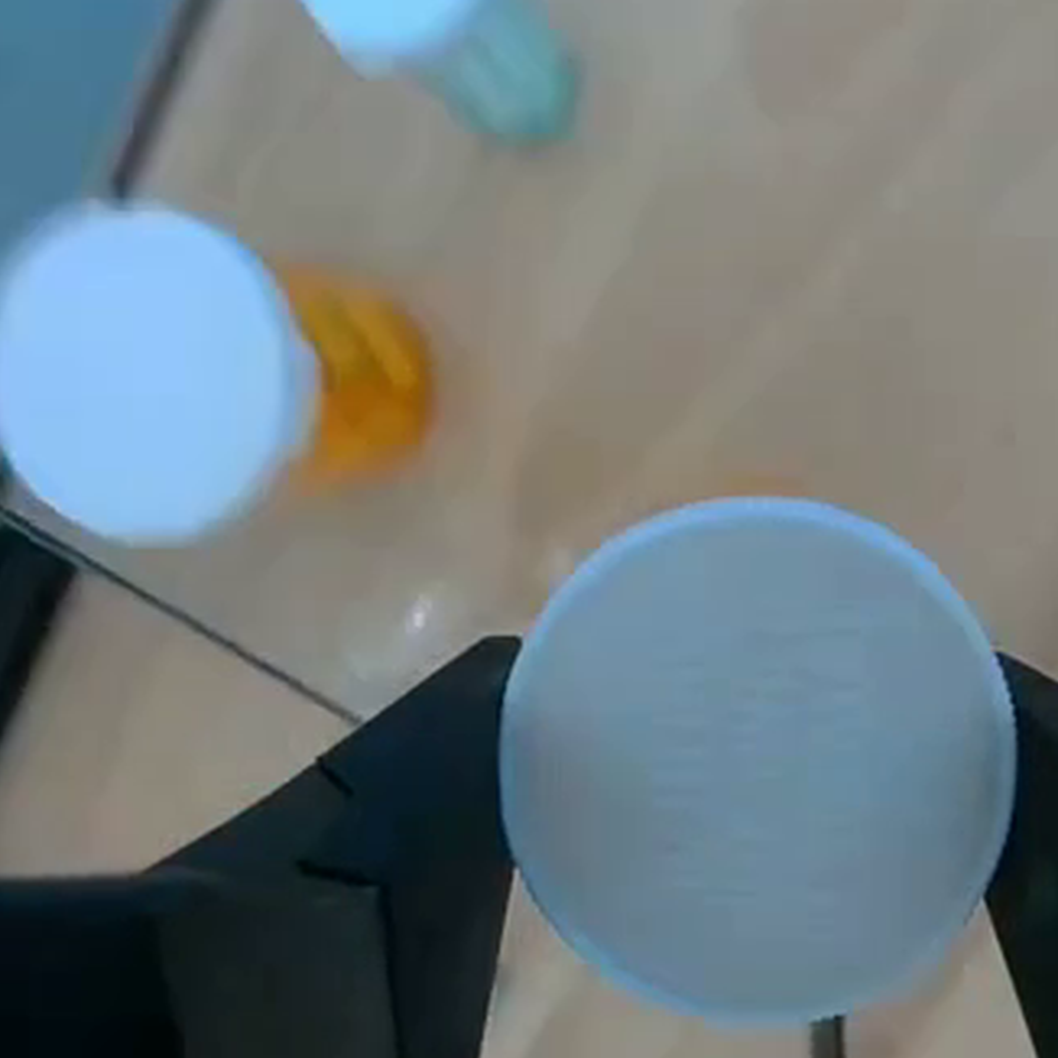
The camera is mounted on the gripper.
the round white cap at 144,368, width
About 4.7 cm, judging by the image.
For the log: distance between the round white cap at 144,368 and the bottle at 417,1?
Just about 6.0 cm.
